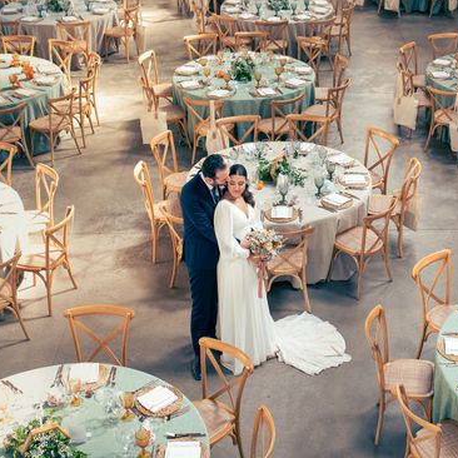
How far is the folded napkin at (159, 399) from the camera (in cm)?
560.5
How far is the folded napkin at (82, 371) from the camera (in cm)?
581.6
